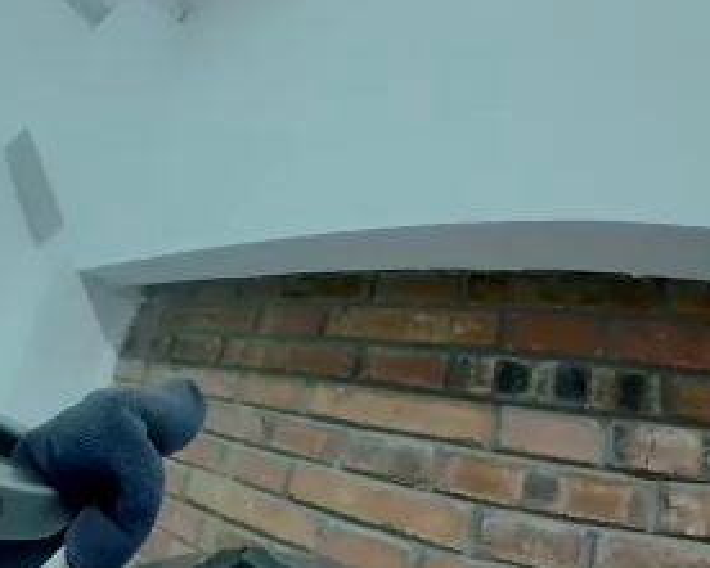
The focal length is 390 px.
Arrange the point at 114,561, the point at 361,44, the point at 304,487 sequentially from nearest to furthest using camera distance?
the point at 114,561 → the point at 304,487 → the point at 361,44

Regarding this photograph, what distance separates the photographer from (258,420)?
0.54m

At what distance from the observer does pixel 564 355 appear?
449mm

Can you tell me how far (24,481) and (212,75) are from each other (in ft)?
2.78

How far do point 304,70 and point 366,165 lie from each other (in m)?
0.26

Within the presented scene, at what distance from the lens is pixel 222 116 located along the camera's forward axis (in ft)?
2.11

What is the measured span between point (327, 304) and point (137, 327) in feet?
1.49

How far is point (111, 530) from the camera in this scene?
0.309 feet

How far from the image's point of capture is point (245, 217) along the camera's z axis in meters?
0.50

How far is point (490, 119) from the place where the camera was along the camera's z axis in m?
0.43

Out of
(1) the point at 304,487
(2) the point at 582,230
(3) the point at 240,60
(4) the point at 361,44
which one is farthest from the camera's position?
(3) the point at 240,60

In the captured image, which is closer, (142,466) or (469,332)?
(142,466)

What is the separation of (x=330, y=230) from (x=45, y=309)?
0.60 meters

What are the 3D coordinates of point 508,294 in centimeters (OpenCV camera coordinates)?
(19.3, 0.9, 50.8)

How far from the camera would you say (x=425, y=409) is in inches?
18.59

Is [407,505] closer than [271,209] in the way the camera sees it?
Yes

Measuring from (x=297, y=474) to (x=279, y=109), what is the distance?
527mm

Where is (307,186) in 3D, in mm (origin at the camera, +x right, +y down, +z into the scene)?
(-54, -120, 481)

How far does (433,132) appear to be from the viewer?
446mm

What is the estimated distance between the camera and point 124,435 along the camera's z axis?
4.13 inches

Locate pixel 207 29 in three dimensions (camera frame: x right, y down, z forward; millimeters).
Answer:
(-330, -669, 897)

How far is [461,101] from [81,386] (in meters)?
0.82
